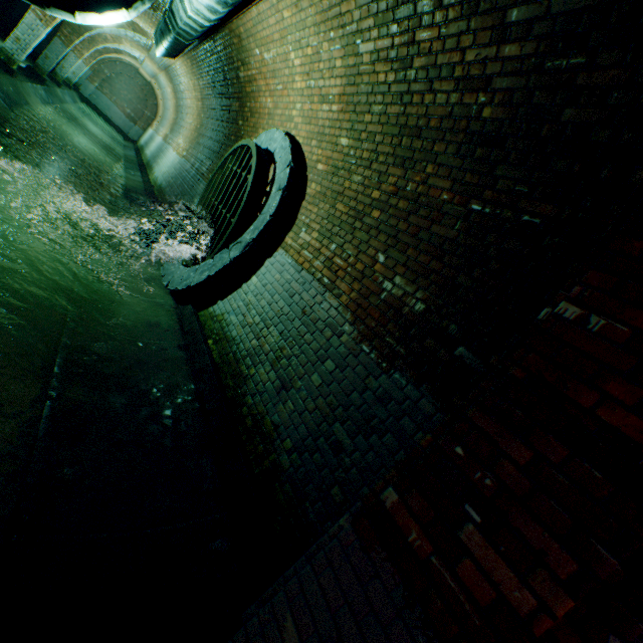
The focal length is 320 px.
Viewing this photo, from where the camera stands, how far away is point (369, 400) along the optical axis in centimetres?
260

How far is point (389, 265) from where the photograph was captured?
3.13m

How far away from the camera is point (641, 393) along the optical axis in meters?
1.16

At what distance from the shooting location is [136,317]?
14.9 ft

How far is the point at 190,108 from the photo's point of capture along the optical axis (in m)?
13.5

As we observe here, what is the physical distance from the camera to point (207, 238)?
5824 mm

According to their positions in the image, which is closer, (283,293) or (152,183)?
(283,293)

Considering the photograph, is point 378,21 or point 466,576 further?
point 378,21

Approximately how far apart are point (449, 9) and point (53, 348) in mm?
4693

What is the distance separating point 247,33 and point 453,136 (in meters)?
5.48

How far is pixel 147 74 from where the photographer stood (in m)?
21.7

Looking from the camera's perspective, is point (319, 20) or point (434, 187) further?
point (319, 20)

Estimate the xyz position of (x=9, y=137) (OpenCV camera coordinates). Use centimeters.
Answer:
(-645, -381, 665)

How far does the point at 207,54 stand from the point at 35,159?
5098 millimetres

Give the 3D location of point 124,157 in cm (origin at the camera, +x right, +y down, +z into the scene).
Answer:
(-1064, -885, 1733)

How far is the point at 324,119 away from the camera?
4574mm

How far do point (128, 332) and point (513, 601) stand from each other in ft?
14.7

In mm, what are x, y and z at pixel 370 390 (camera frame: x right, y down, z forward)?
(400, 565, 2641)

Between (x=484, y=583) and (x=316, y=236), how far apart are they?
3666 mm

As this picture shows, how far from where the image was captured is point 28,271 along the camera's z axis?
3.93m

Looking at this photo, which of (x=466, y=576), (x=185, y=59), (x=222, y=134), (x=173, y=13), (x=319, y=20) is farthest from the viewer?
(x=185, y=59)

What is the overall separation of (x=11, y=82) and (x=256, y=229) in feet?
35.3

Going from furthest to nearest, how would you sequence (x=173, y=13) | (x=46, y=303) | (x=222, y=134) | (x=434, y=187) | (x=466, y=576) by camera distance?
(x=222, y=134)
(x=173, y=13)
(x=46, y=303)
(x=434, y=187)
(x=466, y=576)
